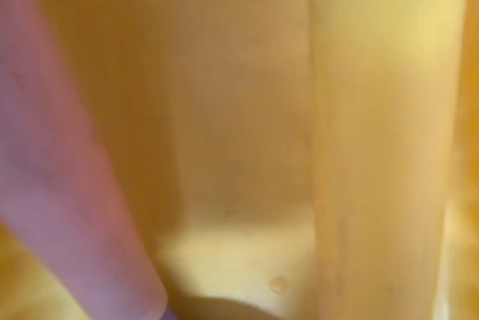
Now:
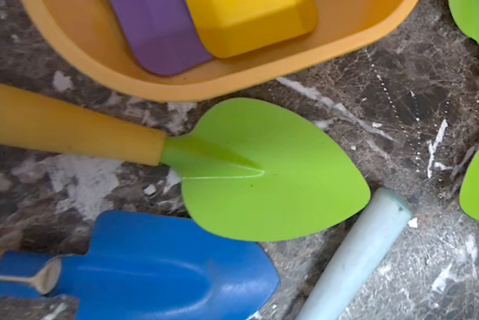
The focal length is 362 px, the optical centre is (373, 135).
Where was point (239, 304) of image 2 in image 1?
out of view
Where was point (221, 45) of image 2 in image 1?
out of view
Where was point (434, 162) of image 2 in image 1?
out of view
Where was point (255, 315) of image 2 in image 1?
out of view
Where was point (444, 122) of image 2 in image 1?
out of view
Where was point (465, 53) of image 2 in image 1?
out of view
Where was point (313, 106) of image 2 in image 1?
out of view
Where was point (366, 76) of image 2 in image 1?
out of view
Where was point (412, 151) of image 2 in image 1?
out of view
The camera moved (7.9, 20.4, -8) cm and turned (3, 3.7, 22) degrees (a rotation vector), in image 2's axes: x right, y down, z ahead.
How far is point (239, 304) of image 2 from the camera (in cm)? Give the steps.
Match in image 1: out of view, so can't triangulate
Depth ~ 20.1 cm
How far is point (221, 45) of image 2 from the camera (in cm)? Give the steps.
Match in image 1: out of view, so can't triangulate
Depth ~ 19.1 cm
